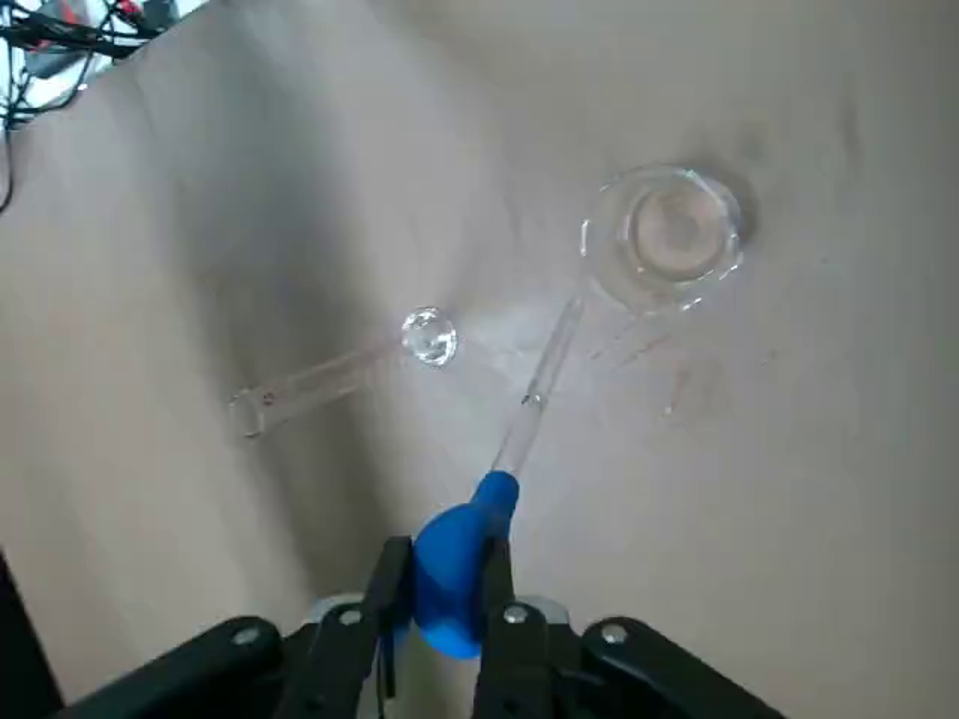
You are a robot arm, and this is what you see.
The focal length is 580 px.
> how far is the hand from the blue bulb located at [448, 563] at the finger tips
~16 millimeters
